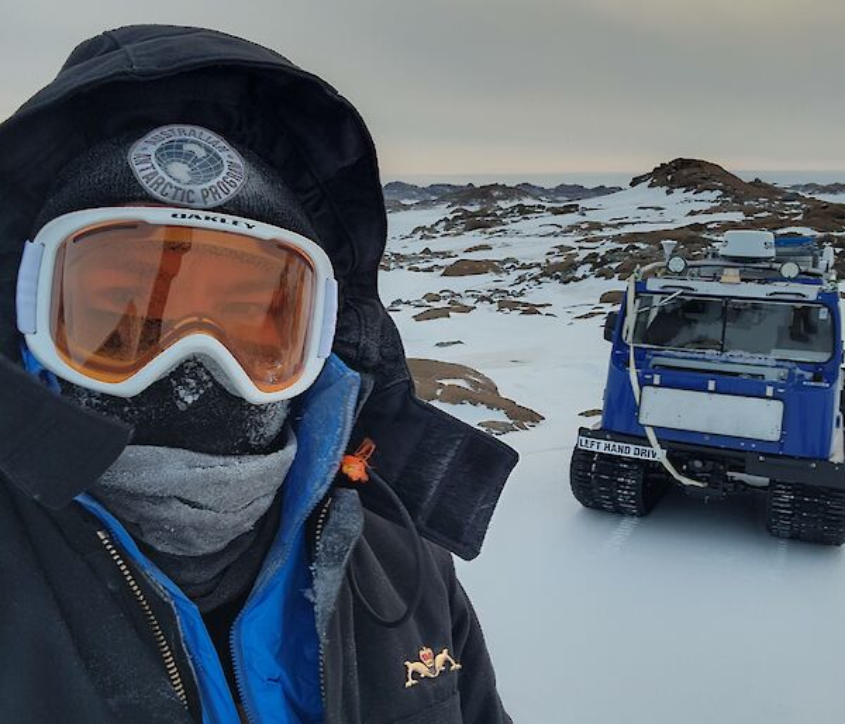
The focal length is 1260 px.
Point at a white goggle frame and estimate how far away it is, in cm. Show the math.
Position in the image: (190, 344)
Edge pixels: (19, 285), (334, 321)
Span in the image = √((334 - 19)² + (321 - 285)²) = 317 px
Physical span ≈ 18.9 cm
Distance = focal length · physical span / span in the image = 1260 · 18.9 / 317 = 75.1 cm
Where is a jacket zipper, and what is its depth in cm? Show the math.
Position in the image: (317, 547)
Edge pixels: (323, 704), (326, 499)
Span in the image = √((326 - 323)² + (704 - 499)²) = 205 px
Physical span ≈ 12.9 cm
Distance = focal length · physical span / span in the image = 1260 · 12.9 / 205 = 79.3 cm
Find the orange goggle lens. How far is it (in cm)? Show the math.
Position in the image: (180, 300)
Edge pixels: (54, 292), (313, 306)
Span in the image = √((313 - 54)² + (306 - 292)²) = 259 px
Physical span ≈ 15.8 cm
Distance = focal length · physical span / span in the image = 1260 · 15.8 / 259 = 76.9 cm
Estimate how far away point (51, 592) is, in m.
0.670
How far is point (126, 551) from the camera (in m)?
0.703
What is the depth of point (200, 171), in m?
0.767
